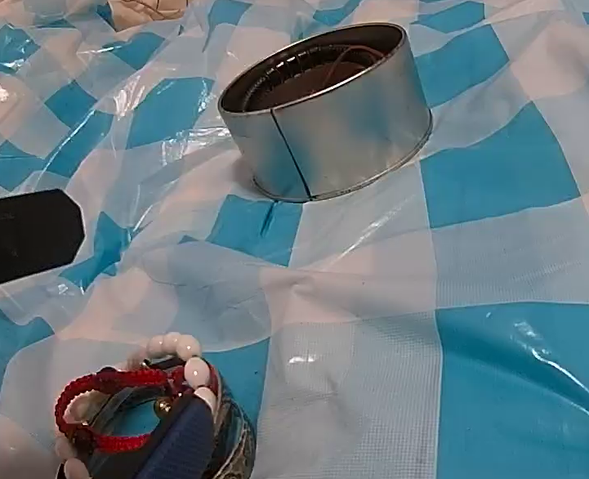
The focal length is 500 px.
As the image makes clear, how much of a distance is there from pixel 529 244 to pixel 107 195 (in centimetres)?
25.8

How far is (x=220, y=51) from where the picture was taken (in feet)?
1.13

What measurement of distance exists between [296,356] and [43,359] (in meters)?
0.12

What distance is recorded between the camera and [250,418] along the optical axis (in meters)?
0.14

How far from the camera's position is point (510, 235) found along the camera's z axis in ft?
0.51

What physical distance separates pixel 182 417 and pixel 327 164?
0.475 ft

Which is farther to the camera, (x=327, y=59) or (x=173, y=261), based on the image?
(x=327, y=59)

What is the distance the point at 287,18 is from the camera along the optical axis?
1.255 ft

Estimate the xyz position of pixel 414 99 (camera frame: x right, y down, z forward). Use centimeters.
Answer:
(5.5, -6.7, 22.8)

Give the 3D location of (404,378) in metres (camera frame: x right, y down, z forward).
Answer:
(0.025, 0.033, 0.114)

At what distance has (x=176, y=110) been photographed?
1.071 ft

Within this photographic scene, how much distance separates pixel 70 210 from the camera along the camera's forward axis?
0.398ft

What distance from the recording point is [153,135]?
323 mm

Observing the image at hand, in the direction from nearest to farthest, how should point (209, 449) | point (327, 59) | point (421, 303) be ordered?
point (209, 449), point (421, 303), point (327, 59)

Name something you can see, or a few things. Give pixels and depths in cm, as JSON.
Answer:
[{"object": "tin", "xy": [329, 111], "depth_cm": 20.8}]

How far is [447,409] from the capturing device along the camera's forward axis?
4.07 inches

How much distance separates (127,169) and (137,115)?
0.05m

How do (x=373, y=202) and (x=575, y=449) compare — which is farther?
(x=373, y=202)
